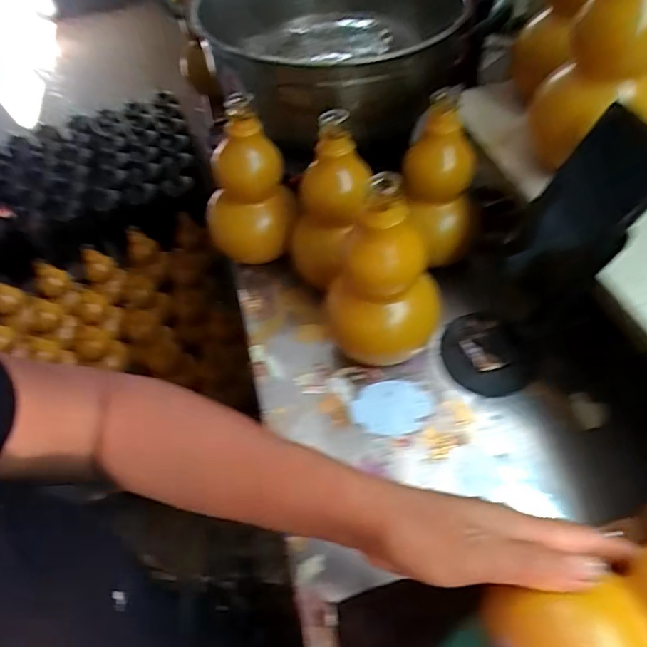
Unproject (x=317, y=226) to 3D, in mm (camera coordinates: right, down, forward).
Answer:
(-6, -93, 493)

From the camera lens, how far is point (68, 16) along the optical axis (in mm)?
2226

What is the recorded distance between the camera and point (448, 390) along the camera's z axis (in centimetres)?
46.4

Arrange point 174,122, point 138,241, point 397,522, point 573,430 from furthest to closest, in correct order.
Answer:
1. point 174,122
2. point 138,241
3. point 573,430
4. point 397,522

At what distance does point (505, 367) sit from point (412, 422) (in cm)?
10.2

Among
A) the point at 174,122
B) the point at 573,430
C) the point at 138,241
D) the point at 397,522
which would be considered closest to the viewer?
the point at 397,522

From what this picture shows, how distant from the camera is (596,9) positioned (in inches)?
14.21

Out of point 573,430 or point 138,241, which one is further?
point 138,241

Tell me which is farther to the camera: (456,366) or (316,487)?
(456,366)

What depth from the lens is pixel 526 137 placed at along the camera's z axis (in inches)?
18.02

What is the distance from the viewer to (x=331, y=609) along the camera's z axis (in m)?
0.357

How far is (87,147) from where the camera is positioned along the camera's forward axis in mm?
1396

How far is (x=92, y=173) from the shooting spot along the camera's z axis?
1.289 meters

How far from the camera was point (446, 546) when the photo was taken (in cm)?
26.0

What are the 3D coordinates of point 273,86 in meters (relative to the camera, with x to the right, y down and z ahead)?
(-0.050, -0.240, 0.516)

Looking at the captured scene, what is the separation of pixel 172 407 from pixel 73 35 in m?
2.343

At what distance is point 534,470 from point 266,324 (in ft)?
0.924

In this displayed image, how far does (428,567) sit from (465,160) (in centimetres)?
36.3

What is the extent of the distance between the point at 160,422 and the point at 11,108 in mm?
2374

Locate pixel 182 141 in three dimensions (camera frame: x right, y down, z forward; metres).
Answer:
(-0.373, -0.482, 1.350)

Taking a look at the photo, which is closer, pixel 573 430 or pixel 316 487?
pixel 316 487

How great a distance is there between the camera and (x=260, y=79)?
1.677ft

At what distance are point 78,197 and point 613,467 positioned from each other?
1.240 m
